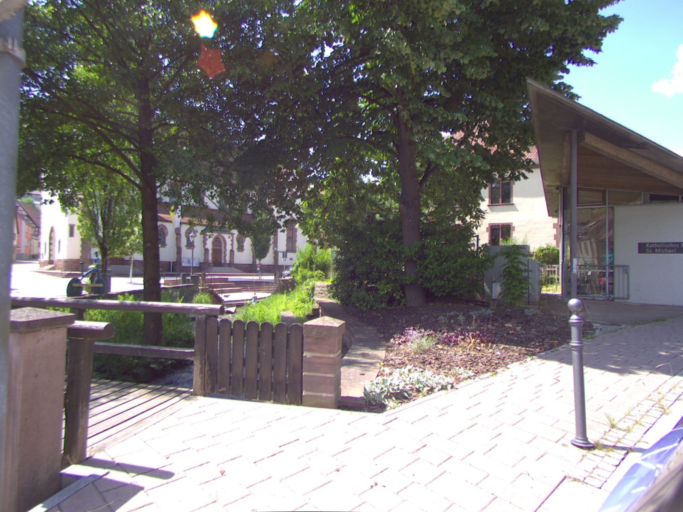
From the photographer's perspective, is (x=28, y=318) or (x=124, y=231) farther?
(x=124, y=231)

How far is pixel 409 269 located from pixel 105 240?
17.6m

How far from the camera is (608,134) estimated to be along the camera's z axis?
390 inches

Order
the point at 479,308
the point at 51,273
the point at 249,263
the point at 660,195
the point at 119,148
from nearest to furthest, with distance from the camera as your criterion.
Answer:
the point at 479,308 → the point at 119,148 → the point at 660,195 → the point at 51,273 → the point at 249,263

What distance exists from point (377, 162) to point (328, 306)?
5.93m

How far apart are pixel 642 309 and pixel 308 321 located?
944 centimetres

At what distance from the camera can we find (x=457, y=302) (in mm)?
11381

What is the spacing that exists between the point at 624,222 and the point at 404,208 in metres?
7.42

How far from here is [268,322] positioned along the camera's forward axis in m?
15.8

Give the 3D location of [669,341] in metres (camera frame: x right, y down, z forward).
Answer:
(5.09, 1.29, 7.06)

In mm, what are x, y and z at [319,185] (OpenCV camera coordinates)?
(-777, -2376, 14822)

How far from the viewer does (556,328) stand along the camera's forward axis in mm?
7983

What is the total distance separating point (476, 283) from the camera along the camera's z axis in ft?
37.8

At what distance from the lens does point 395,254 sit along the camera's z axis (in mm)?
11675

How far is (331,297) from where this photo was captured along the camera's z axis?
16582 mm

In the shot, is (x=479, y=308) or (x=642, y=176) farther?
(x=642, y=176)

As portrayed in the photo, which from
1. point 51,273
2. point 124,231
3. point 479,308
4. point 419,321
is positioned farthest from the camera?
point 51,273

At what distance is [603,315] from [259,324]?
11.1 metres

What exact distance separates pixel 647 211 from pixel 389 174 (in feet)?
26.6

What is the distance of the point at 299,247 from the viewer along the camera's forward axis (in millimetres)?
21019

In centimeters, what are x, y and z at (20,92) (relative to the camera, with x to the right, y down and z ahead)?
(-108, -53, 134)

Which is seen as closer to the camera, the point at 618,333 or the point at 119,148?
the point at 618,333

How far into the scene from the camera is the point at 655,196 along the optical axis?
1374 centimetres
